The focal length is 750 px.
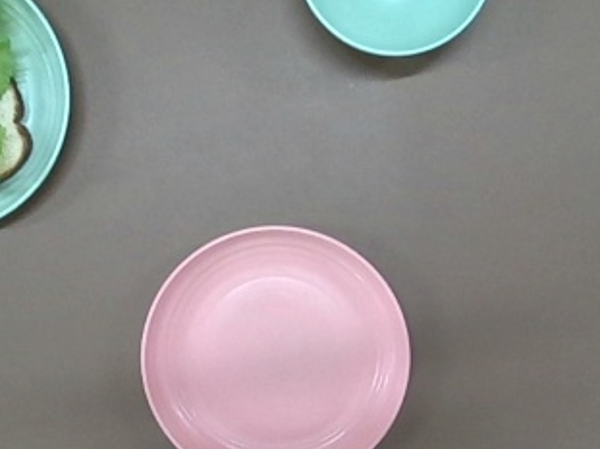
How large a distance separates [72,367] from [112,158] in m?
0.163

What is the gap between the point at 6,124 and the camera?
544 mm

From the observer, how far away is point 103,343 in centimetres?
56.9

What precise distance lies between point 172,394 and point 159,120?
20.6cm

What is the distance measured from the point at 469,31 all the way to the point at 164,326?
316 mm

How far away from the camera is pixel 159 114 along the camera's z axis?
0.565 m

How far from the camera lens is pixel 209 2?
0.563 meters

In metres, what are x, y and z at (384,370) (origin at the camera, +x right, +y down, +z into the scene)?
(0.064, 0.111, 0.560)

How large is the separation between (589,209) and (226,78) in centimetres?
29.1

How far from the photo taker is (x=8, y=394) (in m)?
0.568

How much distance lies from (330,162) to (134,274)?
172 mm

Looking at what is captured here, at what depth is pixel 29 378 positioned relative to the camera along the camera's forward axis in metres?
0.568

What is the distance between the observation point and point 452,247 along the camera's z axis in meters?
0.571

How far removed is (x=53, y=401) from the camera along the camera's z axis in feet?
1.866

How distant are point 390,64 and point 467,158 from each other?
0.091 metres

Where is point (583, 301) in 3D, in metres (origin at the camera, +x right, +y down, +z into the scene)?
(0.217, 0.060, 0.573)

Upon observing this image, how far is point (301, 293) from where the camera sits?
1.861 feet

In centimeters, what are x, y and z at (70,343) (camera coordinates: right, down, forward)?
(-17.7, 9.2, 56.8)
